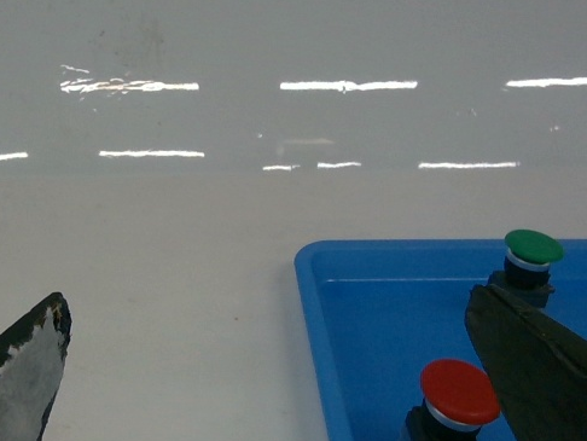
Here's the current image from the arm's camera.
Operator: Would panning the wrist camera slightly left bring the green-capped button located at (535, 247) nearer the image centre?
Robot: no
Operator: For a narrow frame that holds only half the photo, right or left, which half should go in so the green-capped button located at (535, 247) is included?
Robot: right
